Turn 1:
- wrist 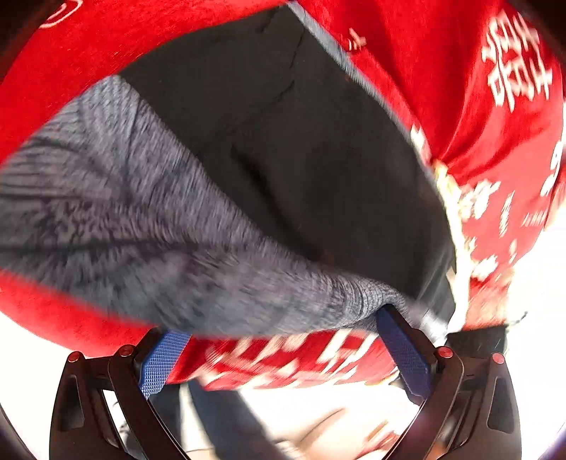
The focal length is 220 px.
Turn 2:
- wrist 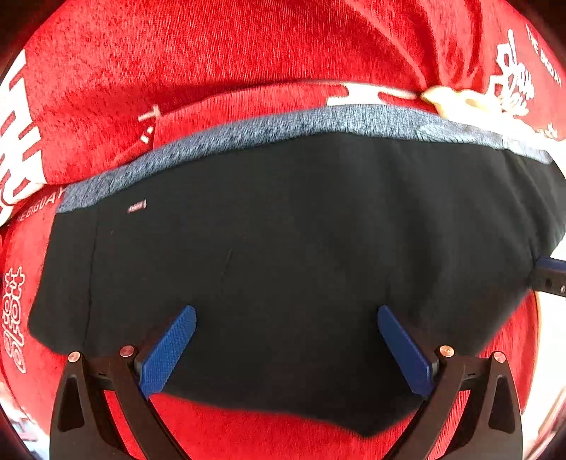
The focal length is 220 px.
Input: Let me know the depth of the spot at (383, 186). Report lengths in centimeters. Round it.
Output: Approximately 12 centimeters.
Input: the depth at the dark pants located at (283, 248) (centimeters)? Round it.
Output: Approximately 12 centimeters.
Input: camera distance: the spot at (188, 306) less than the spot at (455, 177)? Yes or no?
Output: Yes.
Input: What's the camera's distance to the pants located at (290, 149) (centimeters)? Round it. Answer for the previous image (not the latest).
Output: Approximately 16 centimeters.
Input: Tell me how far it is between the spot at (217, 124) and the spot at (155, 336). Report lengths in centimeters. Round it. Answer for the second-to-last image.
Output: Approximately 12 centimeters.
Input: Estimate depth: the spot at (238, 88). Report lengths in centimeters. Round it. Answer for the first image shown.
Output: Approximately 12 centimeters.
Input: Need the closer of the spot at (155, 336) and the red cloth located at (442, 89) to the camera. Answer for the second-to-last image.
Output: The spot at (155, 336).
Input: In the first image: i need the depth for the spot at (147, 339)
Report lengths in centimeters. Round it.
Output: Approximately 7 centimeters.
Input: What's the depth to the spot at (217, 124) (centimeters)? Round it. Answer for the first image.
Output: Approximately 12 centimeters.
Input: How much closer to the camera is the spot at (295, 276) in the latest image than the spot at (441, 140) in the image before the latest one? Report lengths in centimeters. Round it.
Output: 24 centimeters.
